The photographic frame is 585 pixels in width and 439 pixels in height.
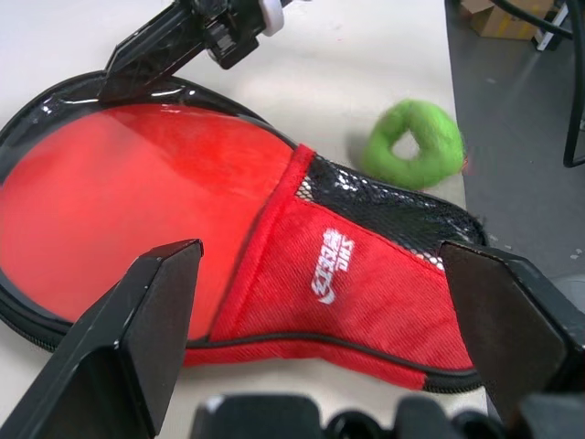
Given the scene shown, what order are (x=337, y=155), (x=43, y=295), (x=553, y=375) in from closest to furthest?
(x=553, y=375) < (x=43, y=295) < (x=337, y=155)

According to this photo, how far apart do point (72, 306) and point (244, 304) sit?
0.068 meters

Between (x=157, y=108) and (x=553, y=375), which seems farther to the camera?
(x=157, y=108)

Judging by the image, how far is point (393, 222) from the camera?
7.58 inches

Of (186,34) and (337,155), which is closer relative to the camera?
(186,34)

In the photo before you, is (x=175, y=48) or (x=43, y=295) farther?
(x=175, y=48)

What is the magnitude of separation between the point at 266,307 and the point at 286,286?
0.013 m

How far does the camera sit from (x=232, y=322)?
0.149 m

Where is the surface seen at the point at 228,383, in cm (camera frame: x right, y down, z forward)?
(-2.5, 6.7, 14.9)

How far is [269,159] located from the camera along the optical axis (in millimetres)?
209

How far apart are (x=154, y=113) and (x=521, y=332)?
0.711 ft

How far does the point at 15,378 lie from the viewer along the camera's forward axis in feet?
0.466

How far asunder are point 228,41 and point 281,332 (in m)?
0.157

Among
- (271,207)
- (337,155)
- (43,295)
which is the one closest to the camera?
(43,295)

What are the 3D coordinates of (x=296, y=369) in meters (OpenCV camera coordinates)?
(0.003, 0.063, 0.155)

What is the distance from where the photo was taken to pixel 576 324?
6.1 centimetres

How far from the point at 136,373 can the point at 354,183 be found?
16.4 centimetres

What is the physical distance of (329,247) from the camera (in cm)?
17.1

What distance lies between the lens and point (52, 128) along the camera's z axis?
0.202 metres

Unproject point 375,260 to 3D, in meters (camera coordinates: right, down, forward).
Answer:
(0.041, 0.018, 0.172)

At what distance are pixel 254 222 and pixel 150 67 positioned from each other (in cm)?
11.2

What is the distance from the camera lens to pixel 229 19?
0.188 metres

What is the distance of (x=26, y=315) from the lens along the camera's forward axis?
14.5 cm
